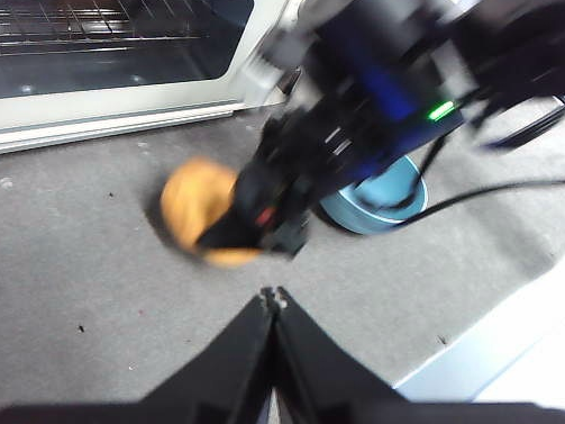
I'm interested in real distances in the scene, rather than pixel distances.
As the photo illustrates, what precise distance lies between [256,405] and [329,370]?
0.73 inches

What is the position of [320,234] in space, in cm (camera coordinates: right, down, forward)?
(3.8, 2.2, 51.0)

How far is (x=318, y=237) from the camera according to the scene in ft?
1.657

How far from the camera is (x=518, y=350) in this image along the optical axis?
0.527m

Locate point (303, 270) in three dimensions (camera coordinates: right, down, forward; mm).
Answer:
(20, 54, 473)

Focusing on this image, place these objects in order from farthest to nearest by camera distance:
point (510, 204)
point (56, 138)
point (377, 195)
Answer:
point (510, 204)
point (377, 195)
point (56, 138)

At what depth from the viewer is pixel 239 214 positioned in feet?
1.174

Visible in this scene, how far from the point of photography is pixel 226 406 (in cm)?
7.6

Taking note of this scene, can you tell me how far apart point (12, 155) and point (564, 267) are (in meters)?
0.622

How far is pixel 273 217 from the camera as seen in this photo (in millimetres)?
354

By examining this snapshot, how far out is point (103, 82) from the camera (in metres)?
0.405

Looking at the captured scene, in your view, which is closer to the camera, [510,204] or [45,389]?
[45,389]

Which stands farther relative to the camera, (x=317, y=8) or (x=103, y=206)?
(x=103, y=206)

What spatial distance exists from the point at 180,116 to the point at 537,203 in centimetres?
50.2

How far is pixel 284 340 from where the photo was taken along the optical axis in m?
0.100

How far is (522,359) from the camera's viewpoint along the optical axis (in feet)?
1.756

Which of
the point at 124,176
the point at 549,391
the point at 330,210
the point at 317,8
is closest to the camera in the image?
the point at 317,8

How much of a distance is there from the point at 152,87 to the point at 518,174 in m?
0.534

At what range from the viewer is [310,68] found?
0.999 ft

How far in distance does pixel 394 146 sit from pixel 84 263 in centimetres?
24.6

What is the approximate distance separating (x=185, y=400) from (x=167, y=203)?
33.8 centimetres

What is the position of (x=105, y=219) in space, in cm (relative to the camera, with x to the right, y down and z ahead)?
(-14.6, 0.6, 41.9)
